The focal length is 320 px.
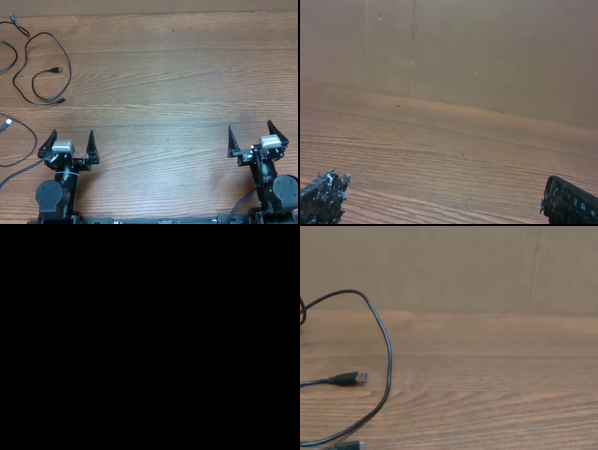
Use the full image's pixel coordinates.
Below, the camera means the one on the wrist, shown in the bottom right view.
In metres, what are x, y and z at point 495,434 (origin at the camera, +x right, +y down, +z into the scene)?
(0.049, 0.103, 0.337)

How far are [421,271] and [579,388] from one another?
34.3 cm

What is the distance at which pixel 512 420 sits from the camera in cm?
35.6

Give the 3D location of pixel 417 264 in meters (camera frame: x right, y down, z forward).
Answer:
(-0.055, -0.131, 0.591)

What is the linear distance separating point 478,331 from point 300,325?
0.990 feet

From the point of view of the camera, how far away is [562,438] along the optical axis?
0.331m

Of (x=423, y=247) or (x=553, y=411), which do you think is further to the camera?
(x=423, y=247)

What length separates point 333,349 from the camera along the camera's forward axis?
0.489m

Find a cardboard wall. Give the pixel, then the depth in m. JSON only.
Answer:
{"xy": [543, 234], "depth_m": 0.568}

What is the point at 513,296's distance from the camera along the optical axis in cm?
61.5

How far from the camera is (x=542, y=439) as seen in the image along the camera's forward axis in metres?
0.330

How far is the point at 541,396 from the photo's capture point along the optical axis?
0.396 meters

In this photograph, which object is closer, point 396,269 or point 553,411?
point 553,411

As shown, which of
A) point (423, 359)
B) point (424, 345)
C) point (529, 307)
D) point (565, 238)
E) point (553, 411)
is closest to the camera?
point (553, 411)

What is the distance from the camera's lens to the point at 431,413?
1.198 ft

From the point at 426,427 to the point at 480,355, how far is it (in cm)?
16.8

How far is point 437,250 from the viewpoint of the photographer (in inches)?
22.86

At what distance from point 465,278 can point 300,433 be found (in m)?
0.385
